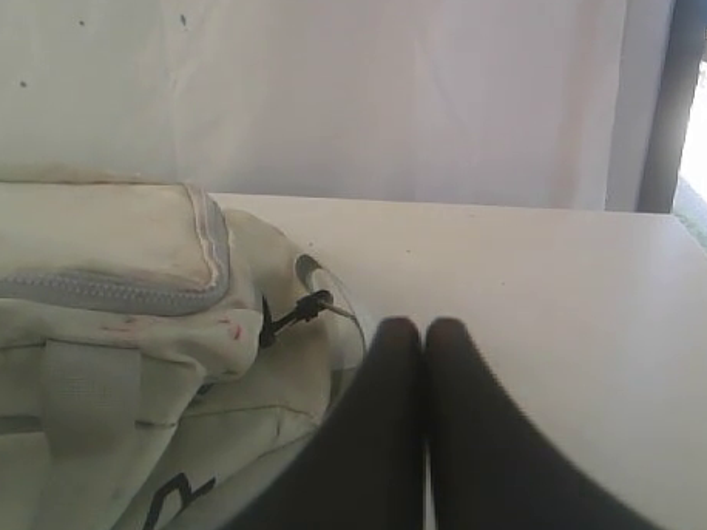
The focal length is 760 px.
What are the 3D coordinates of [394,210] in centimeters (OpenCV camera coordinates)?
(3.9, -5.2, 73.0)

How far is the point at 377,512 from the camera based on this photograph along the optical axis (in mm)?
71

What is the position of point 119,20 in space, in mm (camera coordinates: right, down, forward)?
(-226, -237, 739)

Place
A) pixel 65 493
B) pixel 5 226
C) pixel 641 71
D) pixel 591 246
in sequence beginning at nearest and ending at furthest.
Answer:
pixel 65 493
pixel 5 226
pixel 591 246
pixel 641 71

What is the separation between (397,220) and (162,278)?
1.158 ft

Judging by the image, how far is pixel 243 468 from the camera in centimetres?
41.6

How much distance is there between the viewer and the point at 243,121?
77.8cm

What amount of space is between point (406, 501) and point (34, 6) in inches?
30.72

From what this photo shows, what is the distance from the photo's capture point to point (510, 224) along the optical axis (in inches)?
27.60

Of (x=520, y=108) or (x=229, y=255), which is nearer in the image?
(x=229, y=255)

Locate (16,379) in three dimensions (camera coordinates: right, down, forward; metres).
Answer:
(-0.146, 0.049, 0.351)

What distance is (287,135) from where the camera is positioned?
0.78m

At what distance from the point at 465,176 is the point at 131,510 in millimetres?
511

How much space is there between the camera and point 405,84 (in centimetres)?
74.9

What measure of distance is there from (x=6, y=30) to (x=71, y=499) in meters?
0.57

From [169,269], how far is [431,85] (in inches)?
16.29

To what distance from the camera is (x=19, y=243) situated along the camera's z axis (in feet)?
1.34

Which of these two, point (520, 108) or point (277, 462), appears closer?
point (277, 462)

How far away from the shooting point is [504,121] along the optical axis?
0.76m

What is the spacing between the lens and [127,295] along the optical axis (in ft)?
1.22

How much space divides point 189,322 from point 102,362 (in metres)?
0.05

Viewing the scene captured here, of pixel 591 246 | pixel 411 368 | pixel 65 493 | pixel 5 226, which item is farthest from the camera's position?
pixel 591 246

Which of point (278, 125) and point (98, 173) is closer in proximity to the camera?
point (98, 173)
